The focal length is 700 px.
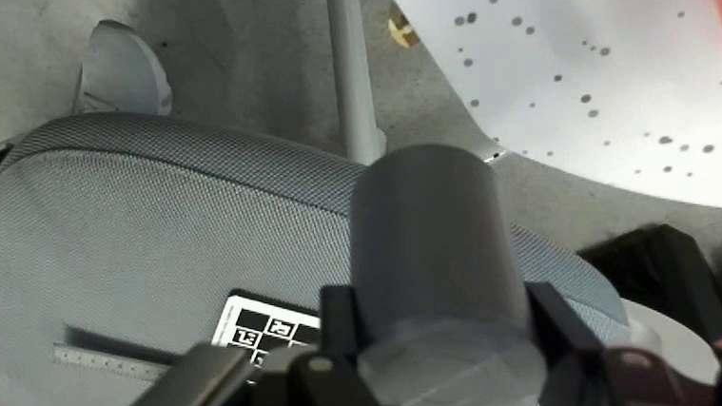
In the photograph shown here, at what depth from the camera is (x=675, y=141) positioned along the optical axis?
23.8 cm

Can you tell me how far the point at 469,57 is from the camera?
0.729ft

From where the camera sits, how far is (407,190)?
0.581 ft

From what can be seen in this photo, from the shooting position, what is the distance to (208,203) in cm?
40.2

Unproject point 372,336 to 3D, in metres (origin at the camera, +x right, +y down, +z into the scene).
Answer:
(0.002, 0.028, 0.147)

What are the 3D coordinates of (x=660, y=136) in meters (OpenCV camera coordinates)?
(0.098, -0.022, 0.237)

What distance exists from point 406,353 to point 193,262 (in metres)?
0.310

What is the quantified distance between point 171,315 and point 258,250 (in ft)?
0.305

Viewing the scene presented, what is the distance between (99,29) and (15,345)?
31.8 centimetres

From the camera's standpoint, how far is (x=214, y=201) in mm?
401

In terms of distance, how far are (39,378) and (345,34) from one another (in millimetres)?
418

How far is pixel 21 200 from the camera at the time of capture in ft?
1.393

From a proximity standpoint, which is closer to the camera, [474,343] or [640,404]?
[640,404]

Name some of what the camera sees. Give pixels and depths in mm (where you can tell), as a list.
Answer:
- grey mesh chair (119,268)
- countertop (631,78): 224 mm
- floor (3,21): 849 mm

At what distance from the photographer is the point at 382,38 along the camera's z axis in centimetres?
83.1

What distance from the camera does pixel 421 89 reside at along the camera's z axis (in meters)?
0.875

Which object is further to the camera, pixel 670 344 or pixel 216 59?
pixel 216 59
